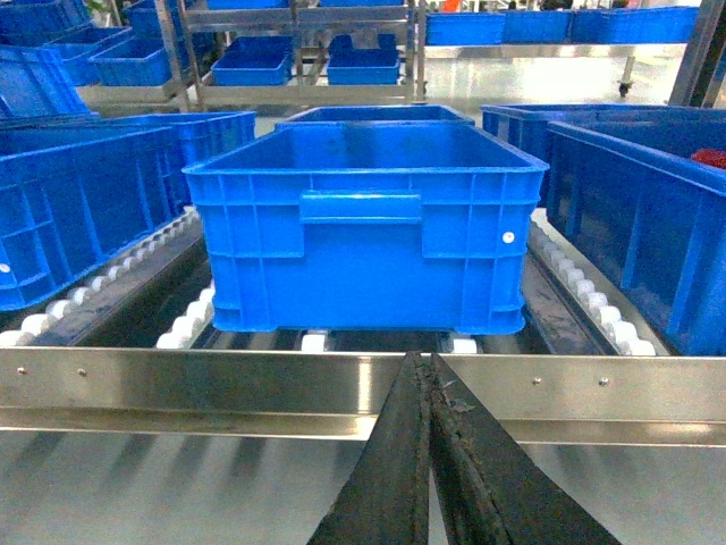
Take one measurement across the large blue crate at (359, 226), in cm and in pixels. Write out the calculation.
Physical size ≈ 29.0 cm
Edge pixels: (204, 225), (527, 228)
Apparent size = √((527 - 204)² + (228 - 225)²) = 323 px
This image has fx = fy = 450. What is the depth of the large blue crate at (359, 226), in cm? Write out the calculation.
Distance from the camera = focal length · physical size / apparent size = 450 · 29.0 / 323 = 40.4 cm
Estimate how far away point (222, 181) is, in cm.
38.7
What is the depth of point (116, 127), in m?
0.836
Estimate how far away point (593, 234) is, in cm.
64.1
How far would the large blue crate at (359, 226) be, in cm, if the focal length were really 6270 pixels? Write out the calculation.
Distance from the camera = focal length · physical size / apparent size = 6270 · 29.0 / 323 = 562.9 cm
